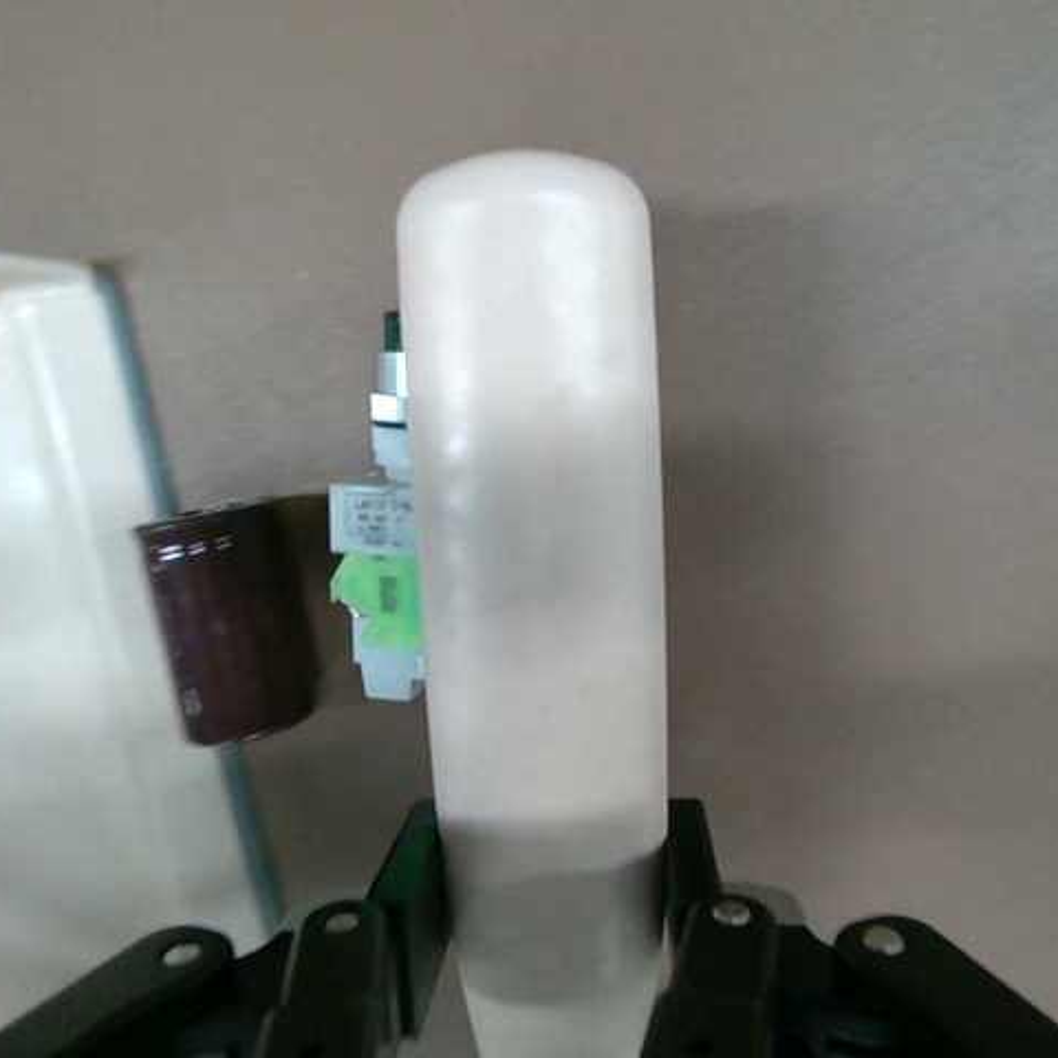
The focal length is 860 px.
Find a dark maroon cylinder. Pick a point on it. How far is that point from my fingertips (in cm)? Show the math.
Where the fingertips would meet: pixel (557, 843), depth ≈ 16.4 cm
Dark maroon cylinder: pixel (223, 583), depth ≈ 18.1 cm
Ahead = object depth − fingertip depth = 18.1 − 16.4 = 1.7 cm
Right of the fingertips ≈ -7.2 cm
Down from the fingertips ≈ -4.9 cm
Straight-line distance = √(ahead² + right² + down²) = √(1.7² + (-7.2)² + (-4.9)²) = 8.9 cm
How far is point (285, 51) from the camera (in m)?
0.182
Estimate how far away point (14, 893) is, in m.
0.237
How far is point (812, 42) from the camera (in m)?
0.165
